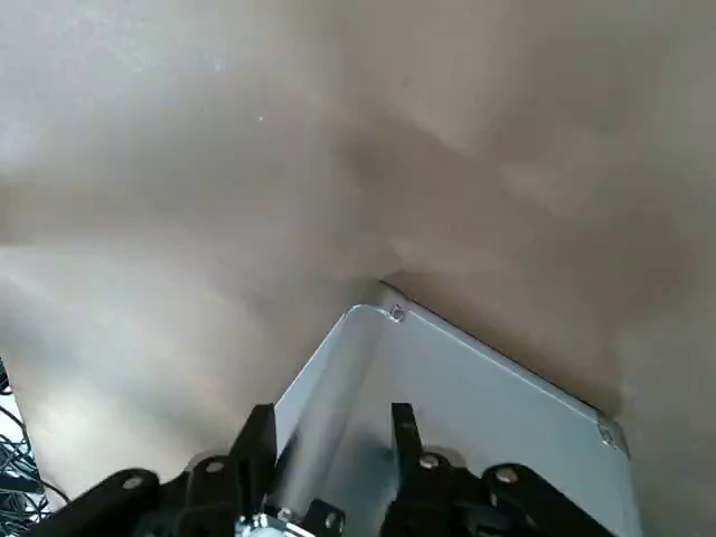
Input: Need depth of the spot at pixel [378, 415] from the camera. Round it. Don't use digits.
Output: sixteen centimetres
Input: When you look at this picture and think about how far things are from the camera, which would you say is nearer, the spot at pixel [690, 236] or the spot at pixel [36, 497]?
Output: the spot at pixel [690, 236]
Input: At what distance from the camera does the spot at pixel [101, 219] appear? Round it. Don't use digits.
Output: twenty-six centimetres
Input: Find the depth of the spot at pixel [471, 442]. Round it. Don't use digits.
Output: seventeen centimetres
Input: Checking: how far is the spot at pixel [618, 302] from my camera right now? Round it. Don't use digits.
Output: nineteen centimetres
